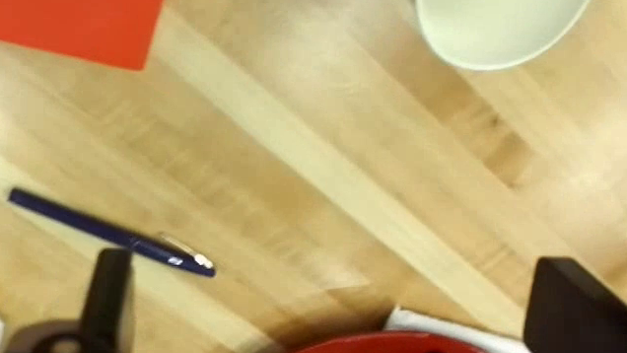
Can you measure point (367, 236) to the dark blue pen @ (111, 233)? Use a full sentence.
The Euclidean distance from point (367, 236) to the dark blue pen @ (111, 233) measures 16.8 centimeters.

I'm checking: the dark blue pen @ (111, 233) further than 19 centimeters from the camera? (Y/N)
Y

Depth of point (599, 327) from the viewer? Use a full sentence.
The camera depth at point (599, 327) is 14.3 centimeters.

How much is the distance from point (460, 245) to point (599, 327)? Use a full sentence.
Measured point to point, point (460, 245) and point (599, 327) are 36.9 centimeters apart.

